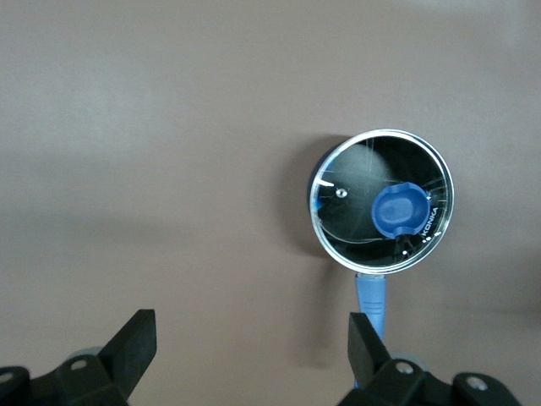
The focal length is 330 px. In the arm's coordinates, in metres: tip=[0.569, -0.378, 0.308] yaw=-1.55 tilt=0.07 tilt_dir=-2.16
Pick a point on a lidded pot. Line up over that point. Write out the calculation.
Lidded pot: at (382, 200)
Where the gripper would land: (254, 223)
Gap right in the picture: about 0.133 m
Gap up in the picture: about 0.043 m
Picture right, in the arm's axes = (cos(yaw), sin(yaw)) = (cos(-1.55), sin(-1.55)) = (0.021, -1.000)
Picture up, in the arm's axes = (-sin(yaw), cos(yaw)) = (1.000, 0.021)
Move = gap right * picture right + gap up * picture up = 0.133 * (0.021, -1.000) + 0.043 * (1.000, 0.021) = (0.046, -0.132) m
Goal = tip + move = (0.569, -0.378) + (0.046, -0.132) = (0.615, -0.510) m
Distance to move = sqrt(0.046^2 + (-0.132)^2) = 0.140 m
Lined up to begin with (within 0.02 m)? 0.140 >= 0.02, so no
